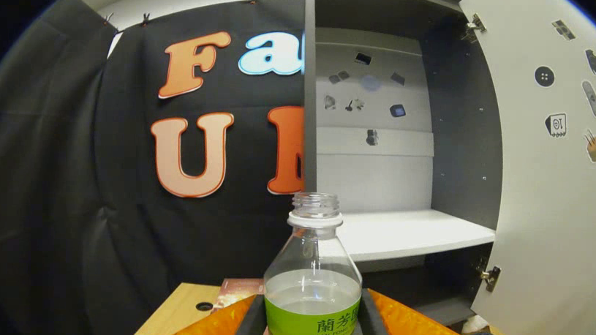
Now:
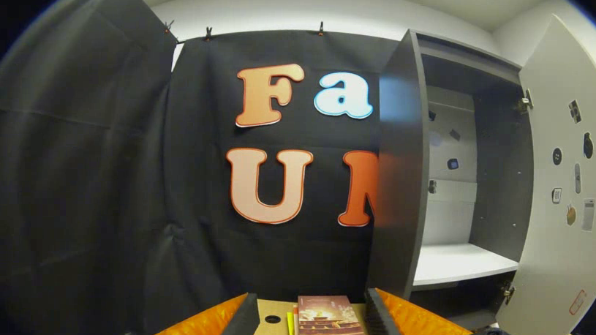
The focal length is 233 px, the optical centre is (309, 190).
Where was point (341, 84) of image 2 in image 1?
[268, 44]
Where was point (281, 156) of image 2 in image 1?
[201, 121]
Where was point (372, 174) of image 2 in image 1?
[300, 131]
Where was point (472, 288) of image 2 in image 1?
[442, 270]
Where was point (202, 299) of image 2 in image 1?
[144, 286]
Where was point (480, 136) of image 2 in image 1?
[432, 79]
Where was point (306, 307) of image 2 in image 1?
[227, 292]
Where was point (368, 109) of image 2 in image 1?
[298, 64]
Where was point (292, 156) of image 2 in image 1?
[211, 120]
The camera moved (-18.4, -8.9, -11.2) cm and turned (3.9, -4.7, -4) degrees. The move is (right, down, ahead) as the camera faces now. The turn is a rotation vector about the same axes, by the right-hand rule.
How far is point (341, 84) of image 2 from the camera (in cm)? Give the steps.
Match in image 1: (268, 44)
Lens distortion: too large to triangulate
Depth by eye ≈ 86.9 cm
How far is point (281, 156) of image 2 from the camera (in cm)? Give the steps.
Match in image 1: (201, 121)
Lens distortion: too large to triangulate
Depth by eye ≈ 85.8 cm
